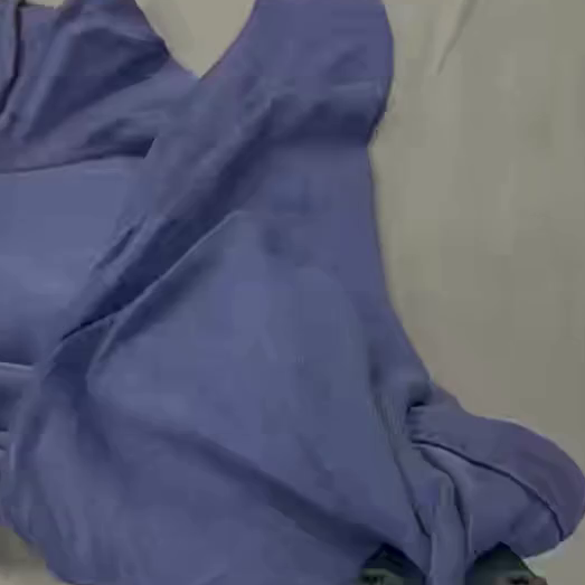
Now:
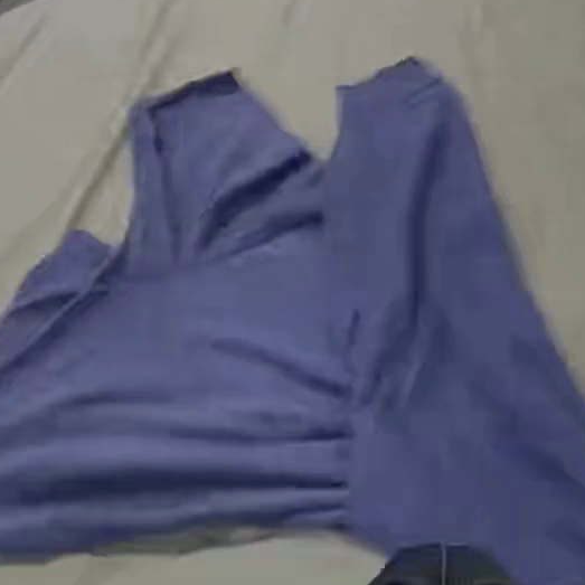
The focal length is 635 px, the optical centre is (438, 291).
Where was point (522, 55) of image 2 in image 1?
[485, 131]
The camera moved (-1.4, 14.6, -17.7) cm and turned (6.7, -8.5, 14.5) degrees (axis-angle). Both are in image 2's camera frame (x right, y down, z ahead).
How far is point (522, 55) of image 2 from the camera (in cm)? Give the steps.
Match in image 1: (485, 131)
Lens distortion: too large to triangulate
Depth ~ 52.5 cm
